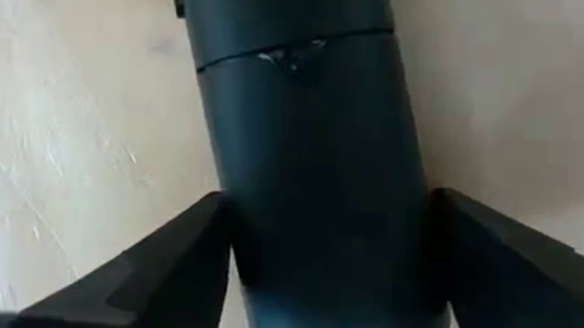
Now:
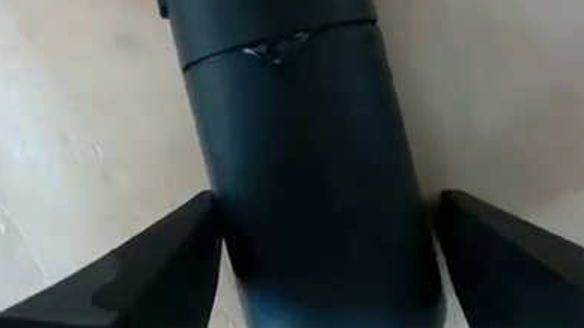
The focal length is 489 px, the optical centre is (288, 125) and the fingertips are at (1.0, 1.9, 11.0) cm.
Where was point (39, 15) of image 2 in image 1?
[71, 19]
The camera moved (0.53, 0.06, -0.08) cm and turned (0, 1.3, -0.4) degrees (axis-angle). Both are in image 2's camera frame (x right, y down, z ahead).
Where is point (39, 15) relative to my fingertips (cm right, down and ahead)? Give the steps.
In image 1: (71, 19)
Lens distortion: small
Corrected for the turn = (71, 19) rotated by (0, -1.3, 0.4) degrees = (58, 16)
Parallax in x = 58 − 39 = 19 px
Pixels from centre = 58 − 288 = -230 px
Depth = (focal length × move right − pixels from centre × move ahead) / parallax = (489 × 0.53 − (-230) × (-0.08)) / 19 = (259.17 − 18.4) / 19 = 240.77 / 19 = 12.7 cm
Right of the camera = (x − centre x) × depth / focal length = (39 − 288) × 12.7 / 489 = -6.5 cm
Down from the camera = (y − centre y) × depth / focal length = (15 − 125) × 12.7 / 489 = -2.9 cm
Offset = (right, down, depth) − fingertips = (-6.5, -2.9, 12.7) − (1.0, 1.9, 11.0) = (-7.5, -4.8, 1.7) cm
Would closing now pinch that exact spot? no
